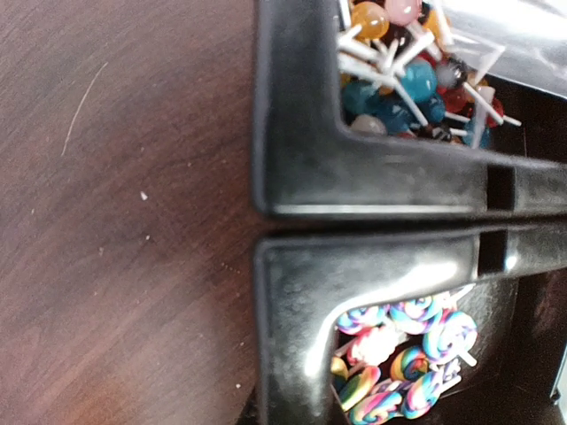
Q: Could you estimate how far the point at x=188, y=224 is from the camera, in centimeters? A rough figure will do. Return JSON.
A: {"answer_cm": 15}
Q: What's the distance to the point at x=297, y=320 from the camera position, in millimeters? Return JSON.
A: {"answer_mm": 44}
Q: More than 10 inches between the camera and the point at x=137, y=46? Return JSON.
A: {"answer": false}
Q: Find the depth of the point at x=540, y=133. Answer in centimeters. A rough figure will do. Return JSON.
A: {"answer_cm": 12}
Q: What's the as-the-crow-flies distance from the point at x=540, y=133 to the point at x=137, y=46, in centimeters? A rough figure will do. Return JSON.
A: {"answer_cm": 23}
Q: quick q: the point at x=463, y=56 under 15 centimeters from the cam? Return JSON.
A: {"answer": true}
